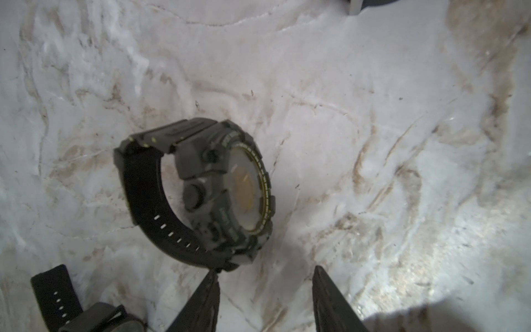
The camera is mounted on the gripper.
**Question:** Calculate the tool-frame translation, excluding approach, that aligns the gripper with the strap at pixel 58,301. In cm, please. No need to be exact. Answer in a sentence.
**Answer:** The sideways and vertical offset from the gripper's axis to the strap at pixel 58,301 is 16 cm left and 6 cm down.

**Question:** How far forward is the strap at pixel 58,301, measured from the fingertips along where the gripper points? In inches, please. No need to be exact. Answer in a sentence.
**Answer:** Measured along the approach axis, the fingertips are short of the strap at pixel 58,301 by 1 in.

